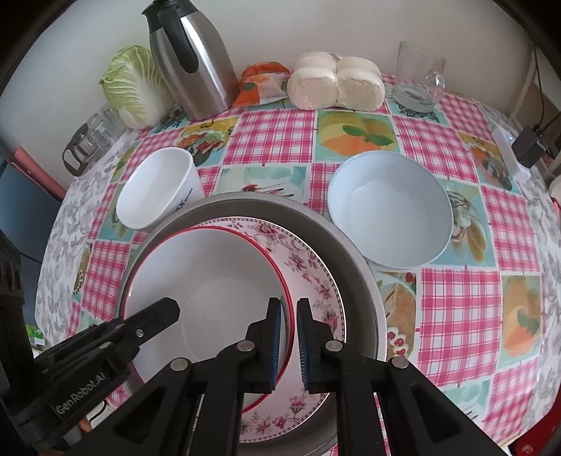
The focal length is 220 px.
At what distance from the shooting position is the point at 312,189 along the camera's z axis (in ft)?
0.773

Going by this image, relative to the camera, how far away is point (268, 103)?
313 millimetres

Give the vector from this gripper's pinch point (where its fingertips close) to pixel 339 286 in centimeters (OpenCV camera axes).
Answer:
(3.6, -1.0, 1.1)

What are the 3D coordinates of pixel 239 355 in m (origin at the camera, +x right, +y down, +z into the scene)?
(-0.017, 0.040, 0.072)

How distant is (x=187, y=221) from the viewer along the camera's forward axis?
0.181 metres

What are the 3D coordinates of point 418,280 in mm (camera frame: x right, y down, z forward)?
(132, 32, 181)

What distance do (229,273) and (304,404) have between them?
0.107 meters

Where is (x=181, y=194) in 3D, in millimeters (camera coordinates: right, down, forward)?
(-104, -54, 195)

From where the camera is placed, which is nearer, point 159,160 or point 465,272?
point 465,272

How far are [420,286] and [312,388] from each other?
0.552 feet

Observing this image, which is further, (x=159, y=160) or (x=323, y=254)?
(x=159, y=160)

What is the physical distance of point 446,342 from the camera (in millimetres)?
153

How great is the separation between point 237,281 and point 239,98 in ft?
1.012

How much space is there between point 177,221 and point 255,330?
13.8 centimetres

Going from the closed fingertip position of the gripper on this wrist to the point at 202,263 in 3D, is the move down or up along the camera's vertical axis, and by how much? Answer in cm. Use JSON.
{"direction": "up", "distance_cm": 2.5}

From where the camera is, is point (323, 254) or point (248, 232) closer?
point (323, 254)

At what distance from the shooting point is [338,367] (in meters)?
0.069

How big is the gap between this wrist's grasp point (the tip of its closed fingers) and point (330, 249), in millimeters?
52

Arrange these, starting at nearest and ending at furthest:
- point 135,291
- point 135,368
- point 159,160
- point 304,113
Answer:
point 135,368 < point 135,291 < point 159,160 < point 304,113

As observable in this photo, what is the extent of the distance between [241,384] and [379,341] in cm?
9.5

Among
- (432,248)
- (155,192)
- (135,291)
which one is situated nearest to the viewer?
(135,291)

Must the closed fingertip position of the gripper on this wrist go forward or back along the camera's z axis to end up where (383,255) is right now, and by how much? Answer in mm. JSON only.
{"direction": "forward", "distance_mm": 39}

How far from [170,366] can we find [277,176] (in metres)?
0.230

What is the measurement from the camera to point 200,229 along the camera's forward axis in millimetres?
126

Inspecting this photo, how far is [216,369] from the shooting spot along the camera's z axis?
63mm

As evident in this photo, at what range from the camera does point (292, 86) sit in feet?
0.815

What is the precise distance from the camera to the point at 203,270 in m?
0.152
